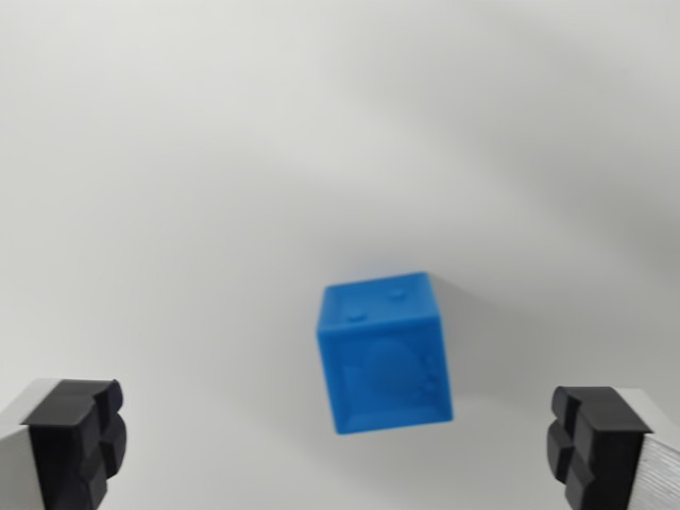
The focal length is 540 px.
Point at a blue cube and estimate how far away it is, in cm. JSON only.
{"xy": [380, 342], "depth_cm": 23.3}
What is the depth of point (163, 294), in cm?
28.1
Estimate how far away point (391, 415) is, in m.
0.243
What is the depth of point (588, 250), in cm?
27.0
